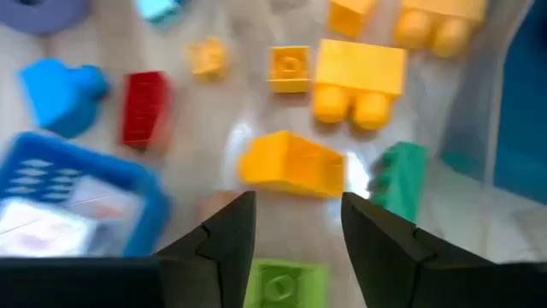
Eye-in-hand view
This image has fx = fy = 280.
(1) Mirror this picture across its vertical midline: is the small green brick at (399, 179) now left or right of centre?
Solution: left
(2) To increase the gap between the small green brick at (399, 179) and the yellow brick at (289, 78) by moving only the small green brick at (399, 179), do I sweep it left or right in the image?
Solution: right
